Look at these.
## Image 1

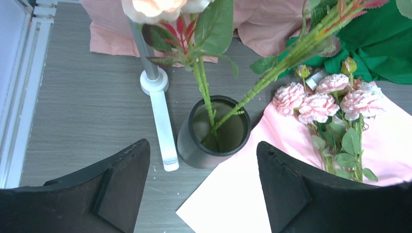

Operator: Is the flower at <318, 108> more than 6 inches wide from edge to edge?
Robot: No.
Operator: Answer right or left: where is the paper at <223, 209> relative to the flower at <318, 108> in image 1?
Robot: Left.
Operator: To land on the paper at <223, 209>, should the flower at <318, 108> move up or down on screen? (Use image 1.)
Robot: Down.
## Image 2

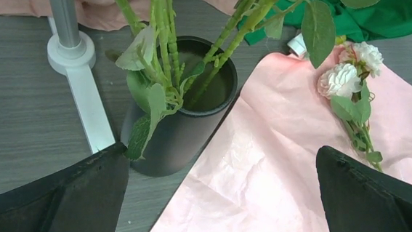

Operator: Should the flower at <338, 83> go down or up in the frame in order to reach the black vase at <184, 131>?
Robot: Down.
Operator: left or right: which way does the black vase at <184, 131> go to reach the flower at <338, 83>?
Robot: Right.
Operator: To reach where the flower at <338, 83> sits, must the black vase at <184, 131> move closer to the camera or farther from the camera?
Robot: Farther.
